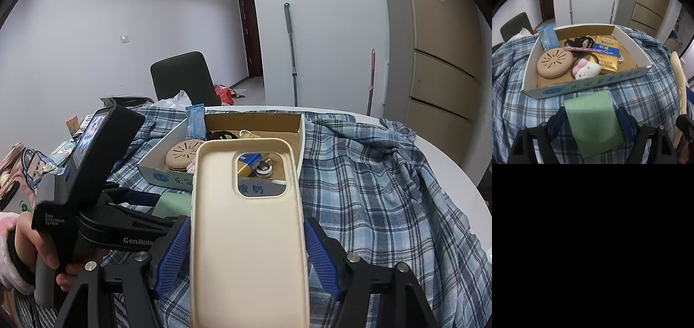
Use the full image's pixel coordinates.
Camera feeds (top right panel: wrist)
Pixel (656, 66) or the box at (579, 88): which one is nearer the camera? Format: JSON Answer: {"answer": "box at (579, 88)"}
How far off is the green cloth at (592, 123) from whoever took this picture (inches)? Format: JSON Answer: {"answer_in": 3.9}
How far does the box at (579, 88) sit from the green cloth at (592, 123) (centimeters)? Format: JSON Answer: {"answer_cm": 5.6}
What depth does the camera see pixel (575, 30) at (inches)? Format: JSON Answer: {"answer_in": 7.7}
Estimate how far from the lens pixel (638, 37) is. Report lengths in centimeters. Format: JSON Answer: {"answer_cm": 23.5}
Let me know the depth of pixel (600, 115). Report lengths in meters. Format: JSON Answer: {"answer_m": 0.106}
